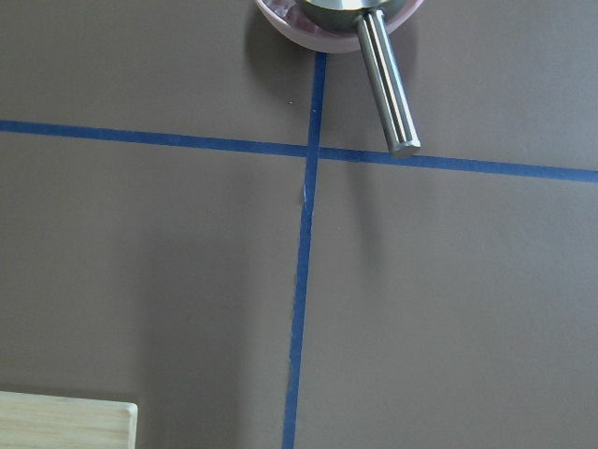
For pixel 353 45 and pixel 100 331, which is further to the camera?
pixel 100 331

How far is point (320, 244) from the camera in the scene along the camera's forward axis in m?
0.374

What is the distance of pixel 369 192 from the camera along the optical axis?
1.236 feet

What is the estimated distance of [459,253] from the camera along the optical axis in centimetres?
37.4

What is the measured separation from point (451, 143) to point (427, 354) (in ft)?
0.604

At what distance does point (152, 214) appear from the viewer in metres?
0.375

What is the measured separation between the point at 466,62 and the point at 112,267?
0.359 m

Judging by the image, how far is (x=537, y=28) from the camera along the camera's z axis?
1.265 feet

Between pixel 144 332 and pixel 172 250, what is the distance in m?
0.074

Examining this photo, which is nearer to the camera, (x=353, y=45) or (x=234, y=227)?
(x=353, y=45)

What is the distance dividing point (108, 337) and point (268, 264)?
150mm

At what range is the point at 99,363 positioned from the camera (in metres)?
0.367

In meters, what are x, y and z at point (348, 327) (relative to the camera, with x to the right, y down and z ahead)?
(0.042, 0.090, 0.370)

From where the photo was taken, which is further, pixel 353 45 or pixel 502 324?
pixel 502 324

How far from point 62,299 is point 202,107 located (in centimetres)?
20.6

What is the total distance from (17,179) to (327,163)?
27.1cm

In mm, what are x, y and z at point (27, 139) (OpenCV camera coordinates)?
(-239, -73, 378)

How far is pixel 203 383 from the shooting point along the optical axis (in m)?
0.367

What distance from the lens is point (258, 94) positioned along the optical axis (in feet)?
1.251

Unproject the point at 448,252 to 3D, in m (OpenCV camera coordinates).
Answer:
(0.129, 0.025, 0.374)

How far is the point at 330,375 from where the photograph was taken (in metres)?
0.367
